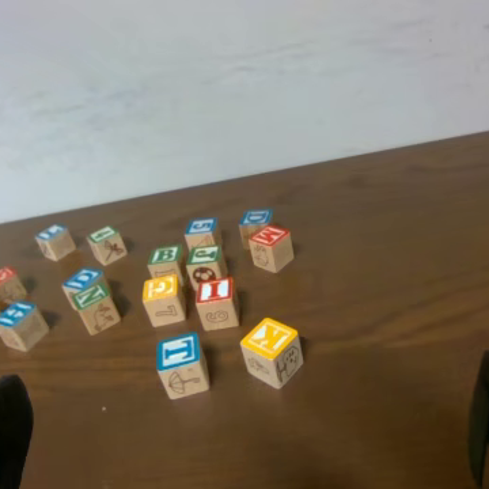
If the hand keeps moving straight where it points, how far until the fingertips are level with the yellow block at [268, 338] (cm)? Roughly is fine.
18cm
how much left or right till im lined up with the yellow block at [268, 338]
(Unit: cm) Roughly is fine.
right 2cm
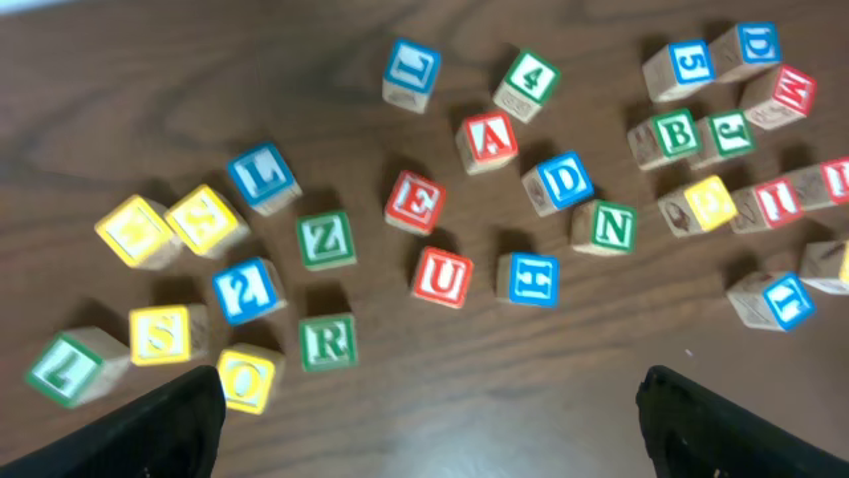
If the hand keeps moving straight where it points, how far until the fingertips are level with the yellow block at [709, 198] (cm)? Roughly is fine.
20cm
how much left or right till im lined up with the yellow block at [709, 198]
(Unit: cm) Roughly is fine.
right 19cm
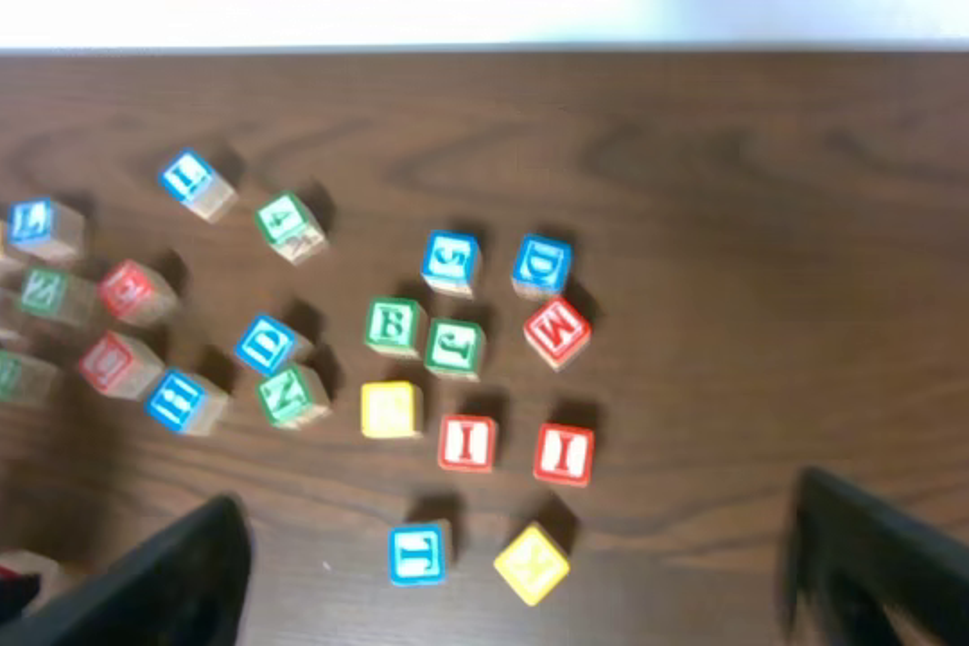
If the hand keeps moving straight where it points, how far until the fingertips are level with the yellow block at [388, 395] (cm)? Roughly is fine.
23cm
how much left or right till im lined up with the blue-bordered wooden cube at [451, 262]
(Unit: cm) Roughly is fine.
left 4cm
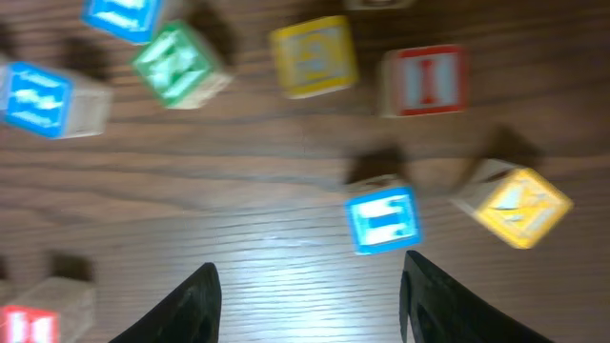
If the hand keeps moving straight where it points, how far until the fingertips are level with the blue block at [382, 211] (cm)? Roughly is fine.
6cm
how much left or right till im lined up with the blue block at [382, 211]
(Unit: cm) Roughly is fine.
right 4cm
